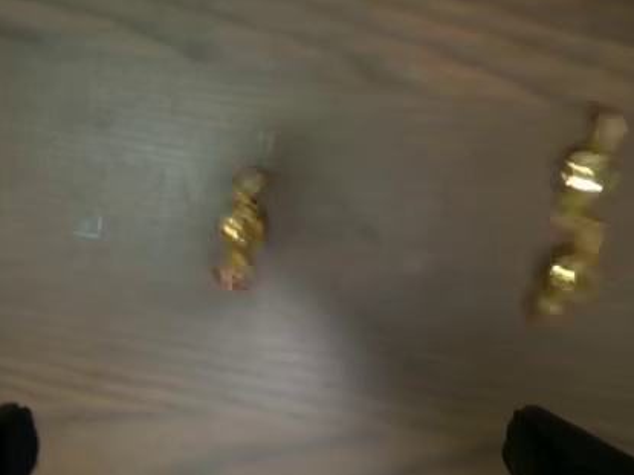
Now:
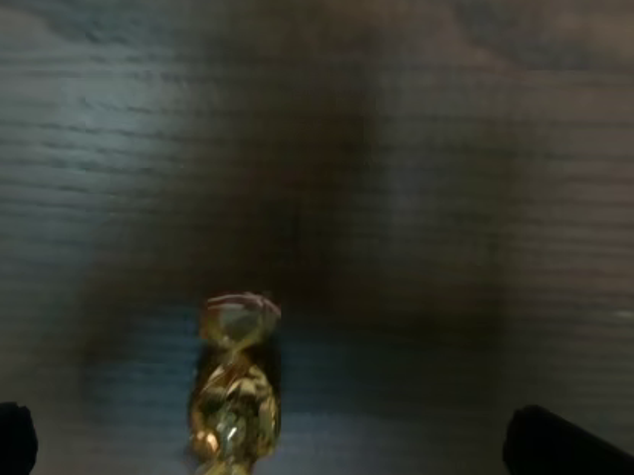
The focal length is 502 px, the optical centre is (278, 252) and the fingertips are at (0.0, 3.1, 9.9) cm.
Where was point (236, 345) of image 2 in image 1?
[246, 193]
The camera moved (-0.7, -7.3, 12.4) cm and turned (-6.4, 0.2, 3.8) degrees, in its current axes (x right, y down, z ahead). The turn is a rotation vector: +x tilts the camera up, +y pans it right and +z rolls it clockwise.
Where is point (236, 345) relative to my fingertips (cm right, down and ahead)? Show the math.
Match in image 1: (246, 193)
Lens distortion: small
With the camera's turn undone = (246, 193) rotated by (6.4, -0.2, -3.8) degrees = (238, 138)
Parallax in y = 138 − 345 = -207 px
Pixels from centre = 138 − 252 = -114 px
Depth = (focal length × move down − pixels from centre × move ahead) ÷ parallax = (502 × (-7.3) − (-114) × 12.4) ÷ (-207) = (-3664.6 − (-1413.6)) ÷ (-207) = -2251 ÷ (-207) = 10.9 cm
Right of the camera = (x − centre x) × depth ÷ focal length = (236 − 278) × 10.9 ÷ 502 = -0.9 cm
Down from the camera = (y − centre y) × depth ÷ focal length = (345 − 252) × 10.9 ÷ 502 = 2.0 cm
From the fingertips = (right, down, depth) − fingertips = (-0.9, 2.0, 10.9) − (0.0, 3.1, 9.9) = (-0.9, -1.1, 1.0) cm
If I closed now, would that point be between the fingertips? maybe
